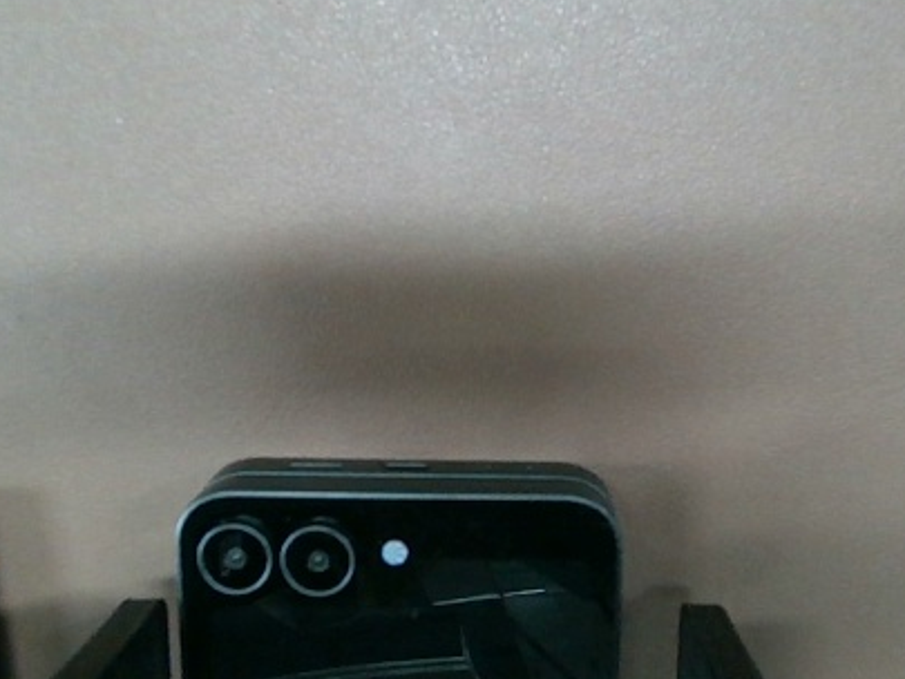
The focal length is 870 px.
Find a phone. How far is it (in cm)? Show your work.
Position in the image: (401, 622)
Edges: (182, 639), (617, 639)
Apparent size = 617 - 182 = 435 px
Physical size ≈ 7.1 cm
Distance from the camera = focal length × physical size / apparent size = 870 × 7.1 / 435 = 14.2 cm
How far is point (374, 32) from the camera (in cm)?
13.7
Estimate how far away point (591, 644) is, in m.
0.139
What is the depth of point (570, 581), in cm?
13.8
